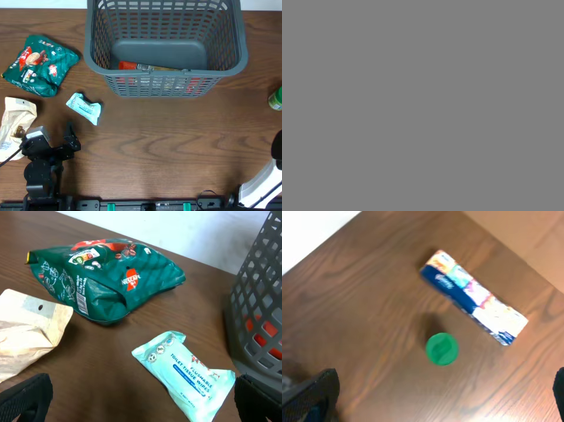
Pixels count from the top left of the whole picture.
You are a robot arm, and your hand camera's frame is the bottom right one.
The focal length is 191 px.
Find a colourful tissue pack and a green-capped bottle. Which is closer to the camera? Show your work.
Colourful tissue pack: at (472, 297), depth ≈ 43.2 cm
Green-capped bottle: at (441, 349), depth ≈ 38.1 cm
Comparison: 38.1 < 43.2
Answer: green-capped bottle
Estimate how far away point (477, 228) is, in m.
0.533
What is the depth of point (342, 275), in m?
0.478
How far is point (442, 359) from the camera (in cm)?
37.7
